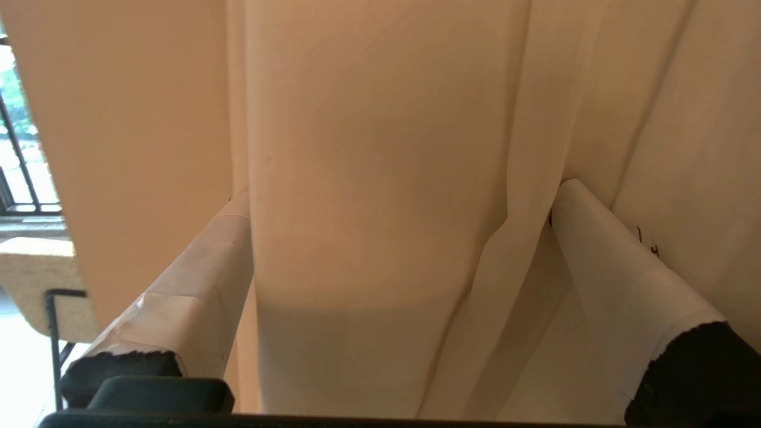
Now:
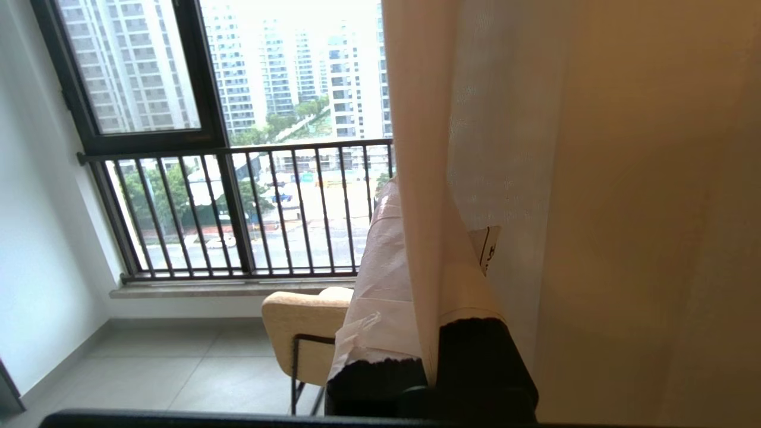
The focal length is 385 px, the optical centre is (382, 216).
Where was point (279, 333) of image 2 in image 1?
[22, 290]
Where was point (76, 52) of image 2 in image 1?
out of view
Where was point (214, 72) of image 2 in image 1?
out of view
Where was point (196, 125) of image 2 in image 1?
out of view
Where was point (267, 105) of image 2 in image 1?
out of view
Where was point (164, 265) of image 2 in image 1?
out of view
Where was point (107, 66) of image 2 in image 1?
out of view
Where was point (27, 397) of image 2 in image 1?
out of view
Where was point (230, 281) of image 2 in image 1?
out of view
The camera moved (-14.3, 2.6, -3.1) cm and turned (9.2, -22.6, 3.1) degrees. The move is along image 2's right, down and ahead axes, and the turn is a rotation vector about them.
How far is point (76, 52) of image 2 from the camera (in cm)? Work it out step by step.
Match in image 1: out of view, so can't triangulate
Estimated depth: about 188.1 cm
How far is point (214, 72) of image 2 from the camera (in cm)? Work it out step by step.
Match in image 1: out of view, so can't triangulate
Estimated depth: about 187.2 cm
